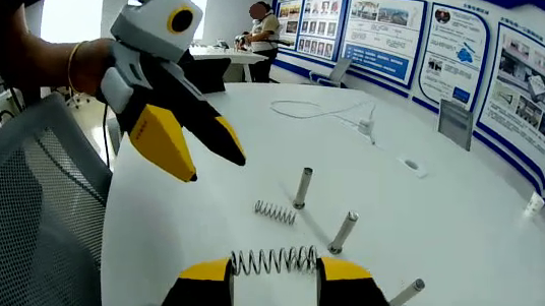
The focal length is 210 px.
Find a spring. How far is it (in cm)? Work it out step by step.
Position in the image: (278, 212)
Edges: (256, 204), (294, 219)
Size in the image = √((294 - 256)² + (219 - 204)²) = 41 px
Actual size ≈ 5.0 cm
Depth = focal length × actual size / size in the image = 210 × 5.0 / 41 = 25.6 cm
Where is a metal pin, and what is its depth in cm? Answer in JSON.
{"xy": [350, 220], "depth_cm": 19.5}
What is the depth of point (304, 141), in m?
0.457
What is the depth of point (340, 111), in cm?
71.3
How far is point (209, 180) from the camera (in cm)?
29.8
